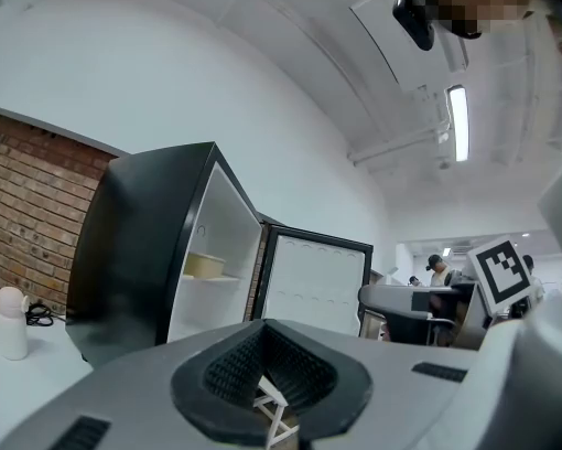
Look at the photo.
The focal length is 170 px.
How far is the spot at column 202, row 154 to the spot at column 184, row 97 in centimeters?
96.4

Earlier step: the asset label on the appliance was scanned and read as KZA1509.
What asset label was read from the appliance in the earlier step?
The asset label was read as KZA1509.

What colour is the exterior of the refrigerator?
The exterior of the refrigerator is black.

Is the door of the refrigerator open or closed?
It is open.

need distance the container seen at column 202, row 266 to the spot at column 373, row 164
Measure in centimeters.
300.4

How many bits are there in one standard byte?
Eight bits.

Which lies at the greater depth: the container seen at column 202, row 266 or the spot at column 251, row 212?
spot at column 251, row 212

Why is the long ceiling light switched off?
The long ceiling light is not switched off; it is lit.

Is the spot at column 373, row 164 located more distant from the camera compared to the spot at column 260, row 85?
yes

